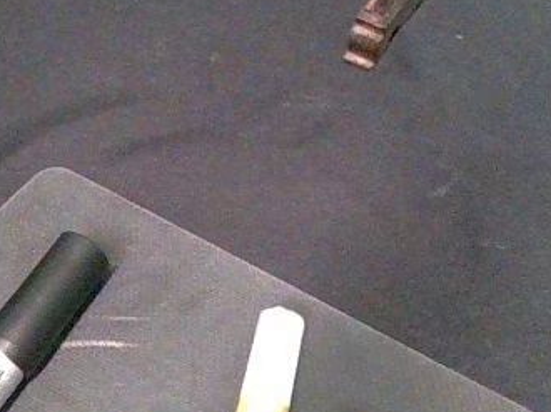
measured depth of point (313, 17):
316 mm
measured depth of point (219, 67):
289 mm
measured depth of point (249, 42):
301 mm
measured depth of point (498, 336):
219 mm
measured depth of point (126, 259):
222 mm
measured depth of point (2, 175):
241 mm
